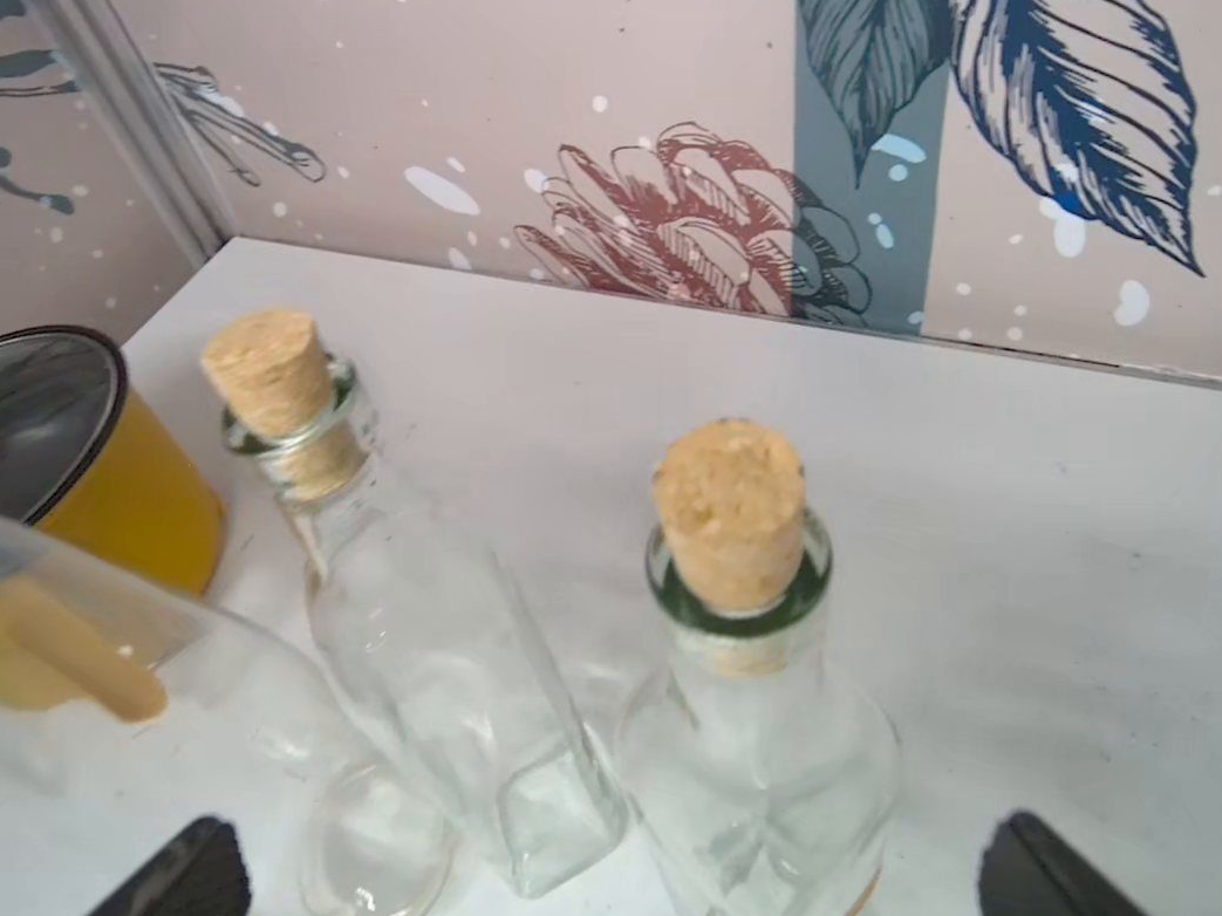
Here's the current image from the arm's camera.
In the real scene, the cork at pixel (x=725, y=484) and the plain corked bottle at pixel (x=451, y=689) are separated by five inches, point to point.
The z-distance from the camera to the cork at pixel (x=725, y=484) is five inches.
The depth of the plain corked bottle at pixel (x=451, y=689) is nine inches.
